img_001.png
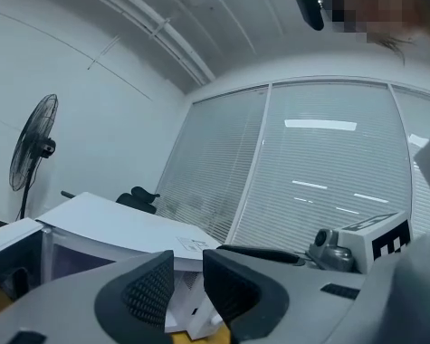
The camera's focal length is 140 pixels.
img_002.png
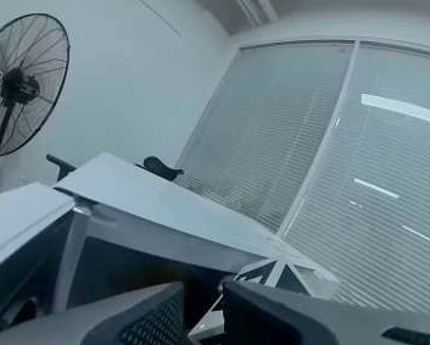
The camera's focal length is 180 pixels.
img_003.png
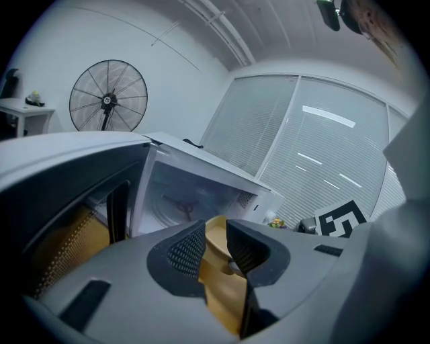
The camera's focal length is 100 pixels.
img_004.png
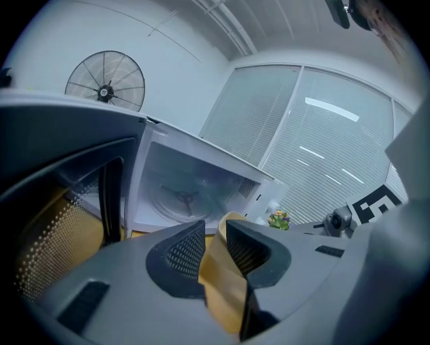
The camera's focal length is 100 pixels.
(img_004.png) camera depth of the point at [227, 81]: 137.4 cm
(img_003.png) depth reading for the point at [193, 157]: 16.7 cm
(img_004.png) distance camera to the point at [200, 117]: 147.6 cm
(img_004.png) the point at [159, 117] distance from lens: 121.7 cm
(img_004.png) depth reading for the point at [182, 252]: 7.0 cm
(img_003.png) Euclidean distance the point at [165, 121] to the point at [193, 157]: 147.5 cm
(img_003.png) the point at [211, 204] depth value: 43.2 cm
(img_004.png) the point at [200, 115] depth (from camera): 146.8 cm
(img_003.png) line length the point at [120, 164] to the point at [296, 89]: 153.1 cm
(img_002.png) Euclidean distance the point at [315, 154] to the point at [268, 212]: 42.2 cm
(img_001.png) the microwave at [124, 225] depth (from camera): 23.3 cm
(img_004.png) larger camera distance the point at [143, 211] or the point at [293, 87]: the point at [293, 87]
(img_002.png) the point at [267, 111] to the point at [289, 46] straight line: 68.7 cm
